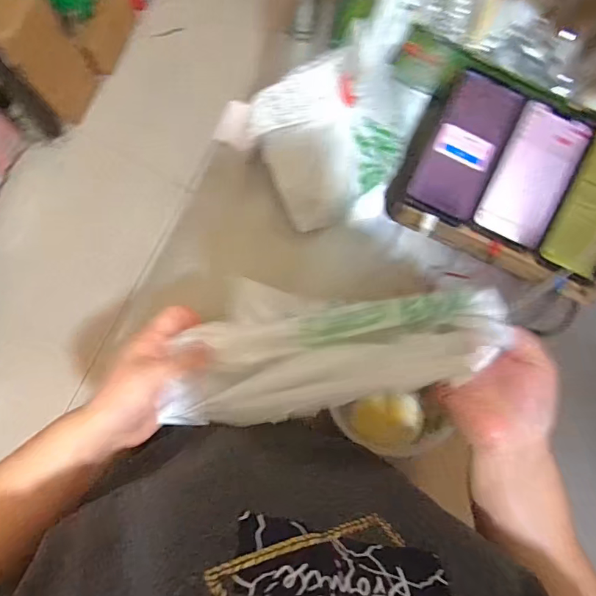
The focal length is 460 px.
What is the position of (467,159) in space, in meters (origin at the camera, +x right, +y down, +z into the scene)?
(0.175, -0.144, 0.537)

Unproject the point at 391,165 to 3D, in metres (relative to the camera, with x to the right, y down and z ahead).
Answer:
(0.104, -0.153, 0.583)

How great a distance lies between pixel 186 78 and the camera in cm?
149.1

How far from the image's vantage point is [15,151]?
1.290 m

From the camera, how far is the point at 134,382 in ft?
1.086

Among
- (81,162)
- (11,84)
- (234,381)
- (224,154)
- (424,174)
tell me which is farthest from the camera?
(81,162)

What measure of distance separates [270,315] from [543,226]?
1.148 ft

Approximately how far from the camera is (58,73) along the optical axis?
1274mm

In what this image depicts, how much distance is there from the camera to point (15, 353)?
4.966 ft

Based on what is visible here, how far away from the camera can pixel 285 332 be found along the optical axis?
1.286ft

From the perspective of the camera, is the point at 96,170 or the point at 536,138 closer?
the point at 536,138

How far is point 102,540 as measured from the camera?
251 mm

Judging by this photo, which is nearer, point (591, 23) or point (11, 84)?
point (591, 23)

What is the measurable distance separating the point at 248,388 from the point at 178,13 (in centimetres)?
140.2

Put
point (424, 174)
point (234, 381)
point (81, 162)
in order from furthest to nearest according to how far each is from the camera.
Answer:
point (81, 162) > point (424, 174) > point (234, 381)

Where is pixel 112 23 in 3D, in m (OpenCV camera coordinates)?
(-0.551, -0.781, 1.339)

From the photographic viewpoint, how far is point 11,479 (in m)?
0.312

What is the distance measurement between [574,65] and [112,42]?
48.54 inches

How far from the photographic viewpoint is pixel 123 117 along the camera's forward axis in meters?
1.445

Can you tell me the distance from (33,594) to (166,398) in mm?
177

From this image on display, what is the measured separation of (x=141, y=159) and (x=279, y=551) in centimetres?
152.2

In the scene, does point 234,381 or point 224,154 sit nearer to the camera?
point 234,381

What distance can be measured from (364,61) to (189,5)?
3.832 ft
